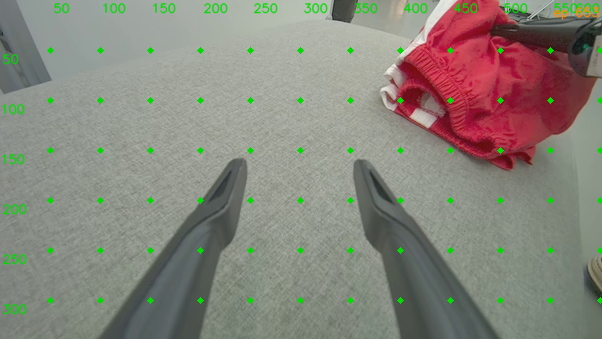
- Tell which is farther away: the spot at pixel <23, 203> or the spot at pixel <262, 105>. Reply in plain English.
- The spot at pixel <262, 105> lies farther out.
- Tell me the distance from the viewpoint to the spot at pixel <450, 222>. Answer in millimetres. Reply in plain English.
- Close to 180 mm.
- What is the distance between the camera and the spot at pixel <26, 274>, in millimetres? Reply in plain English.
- Roughly 112 mm from the viewpoint.
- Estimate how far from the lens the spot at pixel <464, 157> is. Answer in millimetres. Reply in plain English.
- Around 235 mm.
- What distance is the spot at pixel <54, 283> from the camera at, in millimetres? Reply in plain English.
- Somewhere near 112 mm.
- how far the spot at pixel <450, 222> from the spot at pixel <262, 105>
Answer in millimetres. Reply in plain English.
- approx 171 mm
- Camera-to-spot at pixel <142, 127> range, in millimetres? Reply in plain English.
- I'd say 193 mm.
